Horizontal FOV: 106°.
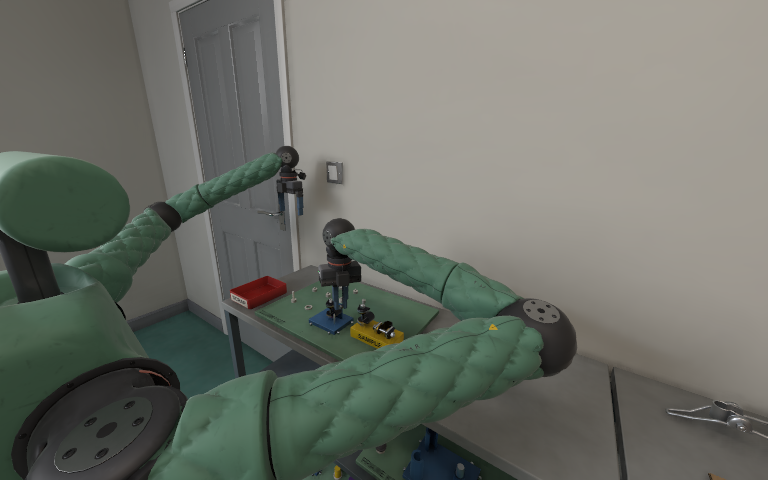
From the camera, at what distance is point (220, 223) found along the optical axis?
182.6 centimetres

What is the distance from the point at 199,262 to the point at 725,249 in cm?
258.3

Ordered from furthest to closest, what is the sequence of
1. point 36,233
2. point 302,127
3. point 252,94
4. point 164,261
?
1. point 164,261
2. point 252,94
3. point 302,127
4. point 36,233

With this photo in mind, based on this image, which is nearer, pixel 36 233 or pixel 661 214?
pixel 36 233

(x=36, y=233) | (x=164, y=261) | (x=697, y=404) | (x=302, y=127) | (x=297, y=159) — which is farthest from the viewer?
(x=164, y=261)

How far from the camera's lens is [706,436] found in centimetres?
59.5

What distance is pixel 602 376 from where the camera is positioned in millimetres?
747

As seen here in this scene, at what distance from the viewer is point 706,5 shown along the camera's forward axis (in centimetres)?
56.3

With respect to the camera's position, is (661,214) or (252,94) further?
(252,94)

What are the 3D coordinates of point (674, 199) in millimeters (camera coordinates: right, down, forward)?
(654, -91, 653)

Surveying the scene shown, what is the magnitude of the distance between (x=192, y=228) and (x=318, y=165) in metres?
1.380

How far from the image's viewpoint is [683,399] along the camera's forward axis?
2.243ft

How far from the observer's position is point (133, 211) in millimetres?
2018

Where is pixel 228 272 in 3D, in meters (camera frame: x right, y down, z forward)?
(-1.032, 0.216, 1.926)

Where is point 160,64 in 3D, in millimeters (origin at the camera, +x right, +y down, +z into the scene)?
(-1359, -1067, 1764)

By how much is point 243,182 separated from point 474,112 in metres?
0.839

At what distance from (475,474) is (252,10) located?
188.5 cm

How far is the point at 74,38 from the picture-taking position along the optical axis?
1648mm

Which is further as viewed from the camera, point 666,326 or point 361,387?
point 666,326

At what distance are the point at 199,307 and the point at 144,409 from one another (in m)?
2.361

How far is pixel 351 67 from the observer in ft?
3.390

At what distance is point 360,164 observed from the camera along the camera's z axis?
111.3 centimetres

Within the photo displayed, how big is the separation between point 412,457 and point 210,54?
1.941m
